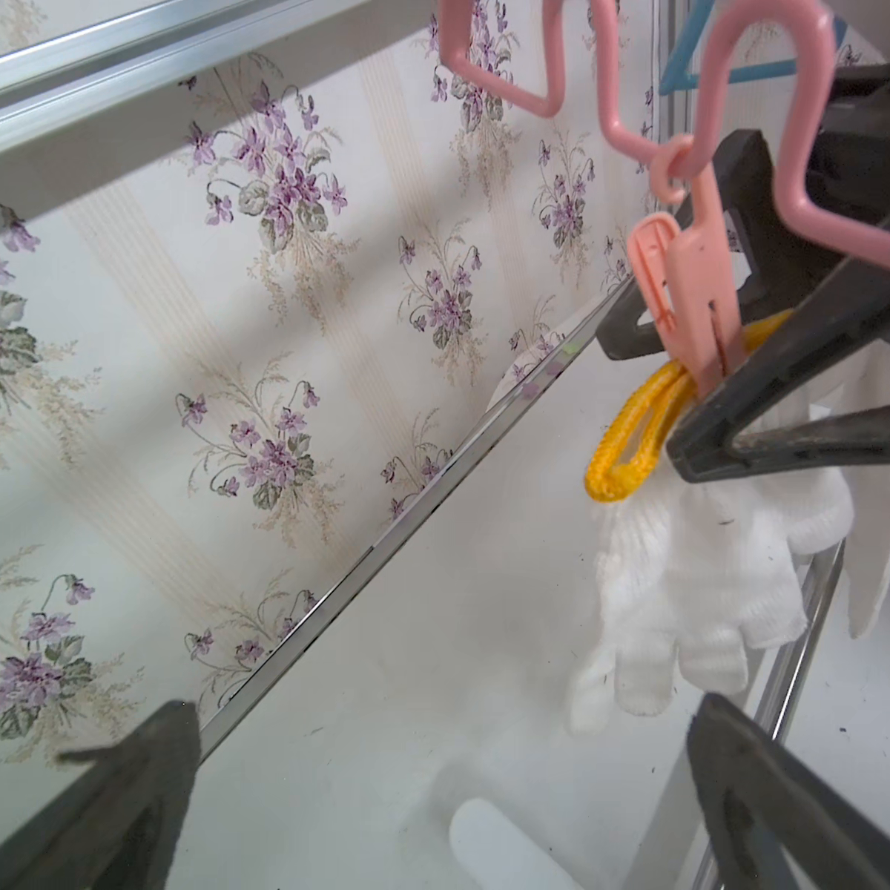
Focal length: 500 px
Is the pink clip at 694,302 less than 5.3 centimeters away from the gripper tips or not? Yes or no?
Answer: no
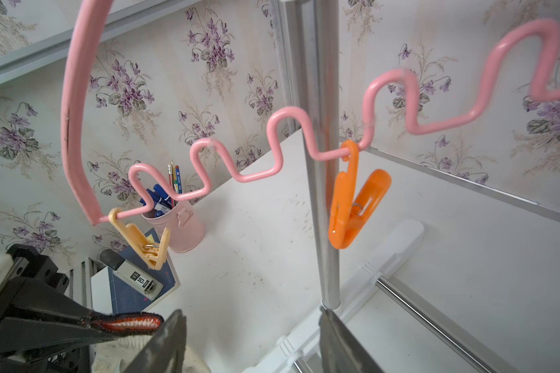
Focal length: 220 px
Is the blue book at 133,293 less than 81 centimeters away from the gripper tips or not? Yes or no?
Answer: yes
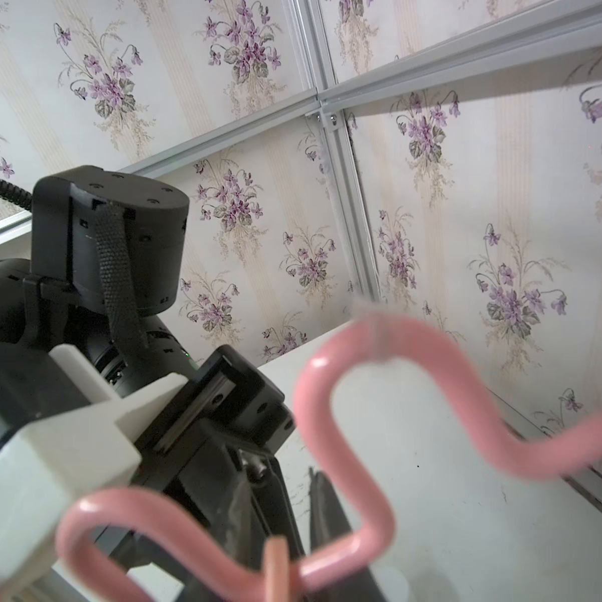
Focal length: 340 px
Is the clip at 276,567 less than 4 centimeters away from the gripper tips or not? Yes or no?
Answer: yes
